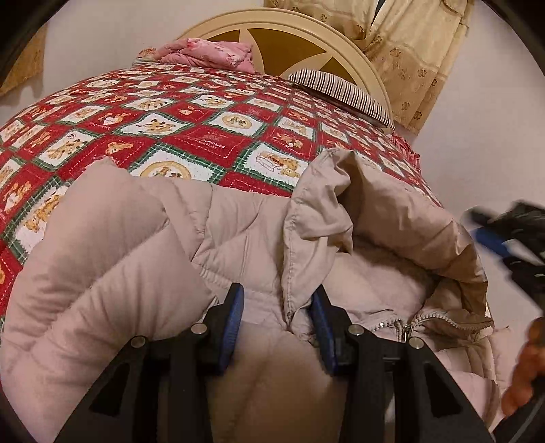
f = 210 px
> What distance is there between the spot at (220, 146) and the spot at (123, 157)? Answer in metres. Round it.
0.11
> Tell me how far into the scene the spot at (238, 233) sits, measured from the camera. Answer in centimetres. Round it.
15
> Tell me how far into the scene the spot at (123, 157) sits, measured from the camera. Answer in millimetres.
163
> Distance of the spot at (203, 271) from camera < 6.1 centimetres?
no
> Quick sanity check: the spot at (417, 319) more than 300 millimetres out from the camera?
no
